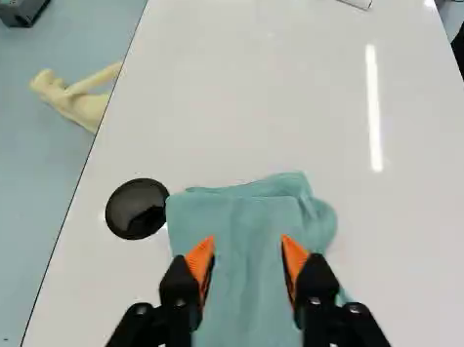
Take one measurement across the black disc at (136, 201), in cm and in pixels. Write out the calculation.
True size ≈ 8.8 cm
Endpoints: (136, 178), (136, 239)
Apparent size = 239 − 178 = 61 px
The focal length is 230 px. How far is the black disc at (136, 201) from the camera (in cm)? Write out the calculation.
Depth = focal length × true size ÷ apparent size = 230 × 8.8 ÷ 61 = 33.2 cm
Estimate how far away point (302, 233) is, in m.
0.260
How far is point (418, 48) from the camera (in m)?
0.424
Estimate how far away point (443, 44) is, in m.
0.429
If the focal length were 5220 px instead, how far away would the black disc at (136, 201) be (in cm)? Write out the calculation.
Depth = focal length × true size ÷ apparent size = 5220 × 8.8 ÷ 61 = 753.0 cm
